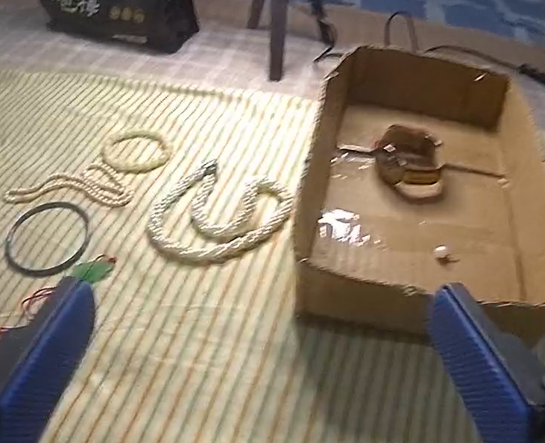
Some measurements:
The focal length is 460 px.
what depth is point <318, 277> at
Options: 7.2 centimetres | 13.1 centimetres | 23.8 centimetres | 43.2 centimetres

23.8 centimetres

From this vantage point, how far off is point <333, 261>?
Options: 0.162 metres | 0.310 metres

0.310 metres

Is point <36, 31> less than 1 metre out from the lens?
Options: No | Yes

Yes

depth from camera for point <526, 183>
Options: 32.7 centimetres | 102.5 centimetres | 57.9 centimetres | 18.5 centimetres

32.7 centimetres

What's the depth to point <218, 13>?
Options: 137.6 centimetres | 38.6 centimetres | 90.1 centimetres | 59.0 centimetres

59.0 centimetres

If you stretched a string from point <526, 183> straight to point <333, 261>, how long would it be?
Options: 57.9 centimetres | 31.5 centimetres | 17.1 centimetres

17.1 centimetres

